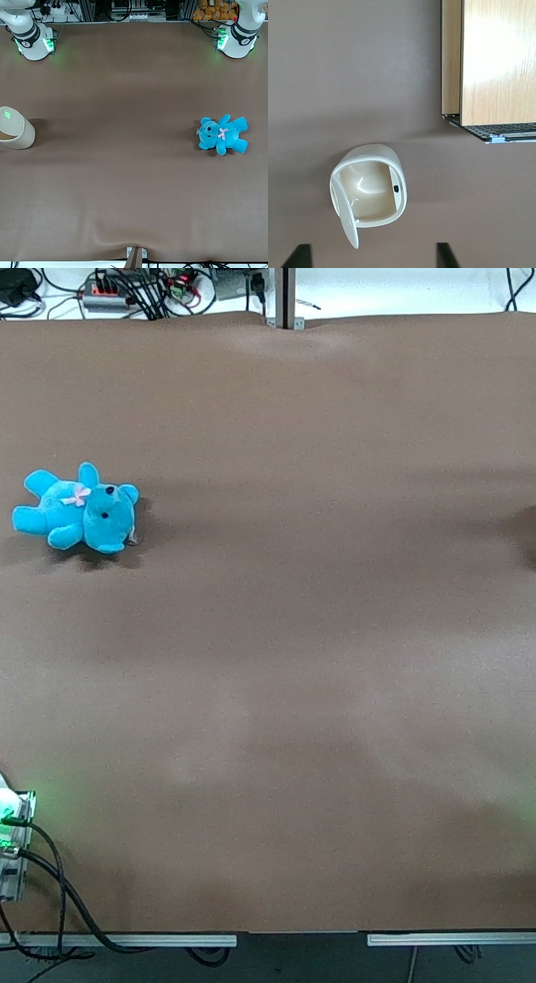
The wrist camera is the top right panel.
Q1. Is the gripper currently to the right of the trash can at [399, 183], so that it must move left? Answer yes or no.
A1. No

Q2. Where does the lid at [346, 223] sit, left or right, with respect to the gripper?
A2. Left

